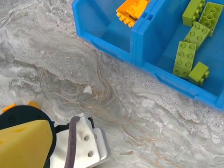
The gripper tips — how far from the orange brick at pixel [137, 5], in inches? ~14.3 inches.
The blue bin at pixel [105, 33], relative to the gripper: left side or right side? Left.
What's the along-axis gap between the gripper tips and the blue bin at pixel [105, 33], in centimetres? ~34.3 centimetres.
